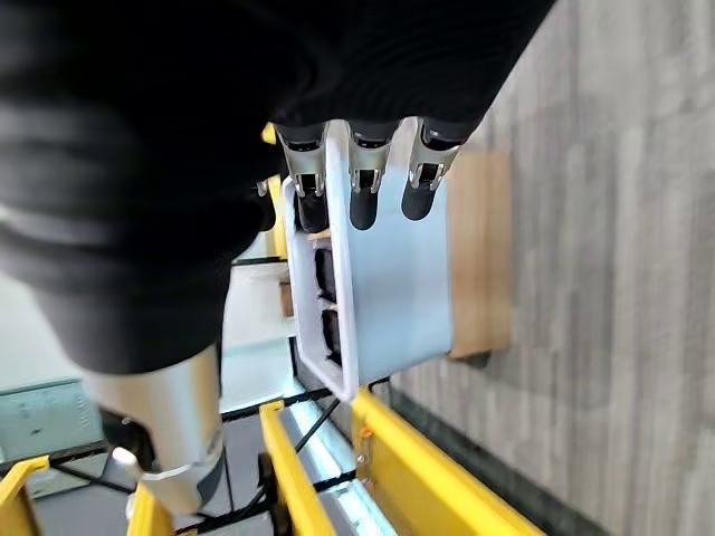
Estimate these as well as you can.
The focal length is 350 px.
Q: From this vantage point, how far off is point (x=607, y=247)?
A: 550mm
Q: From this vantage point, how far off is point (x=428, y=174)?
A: 144mm
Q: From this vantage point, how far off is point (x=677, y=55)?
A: 431mm
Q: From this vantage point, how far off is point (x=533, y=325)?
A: 691mm
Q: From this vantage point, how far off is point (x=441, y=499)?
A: 806mm
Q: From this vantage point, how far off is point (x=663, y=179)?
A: 471mm
